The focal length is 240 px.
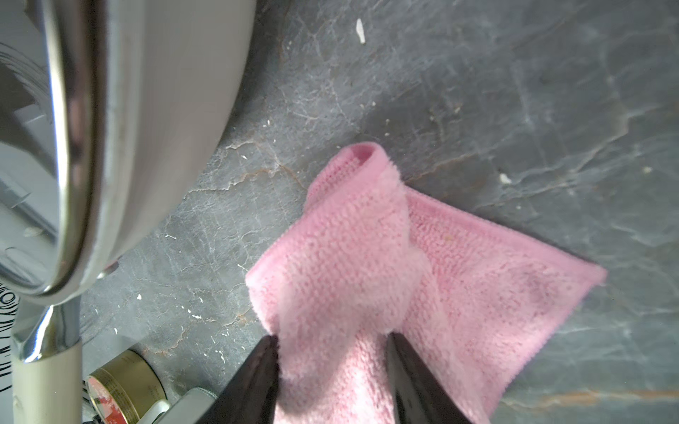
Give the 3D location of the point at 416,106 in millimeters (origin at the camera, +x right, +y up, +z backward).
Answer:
(35, 41, -100)

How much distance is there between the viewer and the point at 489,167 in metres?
0.094

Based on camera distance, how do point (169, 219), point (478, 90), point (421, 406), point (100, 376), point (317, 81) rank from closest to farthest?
point (421, 406) → point (478, 90) → point (317, 81) → point (169, 219) → point (100, 376)

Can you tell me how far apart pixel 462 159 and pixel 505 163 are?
0.049 feet

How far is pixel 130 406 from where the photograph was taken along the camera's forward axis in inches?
10.84

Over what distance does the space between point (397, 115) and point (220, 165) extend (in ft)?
0.384

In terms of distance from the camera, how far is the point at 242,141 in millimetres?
145

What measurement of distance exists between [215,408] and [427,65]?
0.130m

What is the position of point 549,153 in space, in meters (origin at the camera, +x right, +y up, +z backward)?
(0.078, 0.019, -0.086)

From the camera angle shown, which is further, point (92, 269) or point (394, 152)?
point (394, 152)

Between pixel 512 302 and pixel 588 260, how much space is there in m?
0.030

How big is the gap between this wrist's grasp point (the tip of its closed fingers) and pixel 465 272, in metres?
0.063

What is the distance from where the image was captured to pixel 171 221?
19.9 cm

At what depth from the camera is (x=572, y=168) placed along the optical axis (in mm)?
84

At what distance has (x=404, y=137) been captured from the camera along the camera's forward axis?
0.345ft

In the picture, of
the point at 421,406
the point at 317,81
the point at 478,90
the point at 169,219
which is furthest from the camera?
the point at 169,219

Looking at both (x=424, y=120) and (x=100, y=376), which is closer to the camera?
(x=424, y=120)

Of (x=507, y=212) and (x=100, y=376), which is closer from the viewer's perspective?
(x=507, y=212)

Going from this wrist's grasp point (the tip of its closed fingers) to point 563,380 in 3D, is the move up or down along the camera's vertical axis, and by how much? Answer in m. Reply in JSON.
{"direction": "down", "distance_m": 0.017}

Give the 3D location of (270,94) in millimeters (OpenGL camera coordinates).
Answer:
(-34, 59, -129)

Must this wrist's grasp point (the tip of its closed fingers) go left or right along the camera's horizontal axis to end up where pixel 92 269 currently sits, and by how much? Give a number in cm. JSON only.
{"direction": "left", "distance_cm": 7.1}

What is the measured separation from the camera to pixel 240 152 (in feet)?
0.485

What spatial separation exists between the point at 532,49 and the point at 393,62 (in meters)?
0.047

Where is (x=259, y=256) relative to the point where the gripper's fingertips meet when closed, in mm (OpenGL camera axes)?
(-51, 22, -69)

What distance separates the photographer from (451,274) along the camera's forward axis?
0.342 ft

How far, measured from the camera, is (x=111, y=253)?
2.72 inches

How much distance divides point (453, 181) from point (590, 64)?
0.168ft
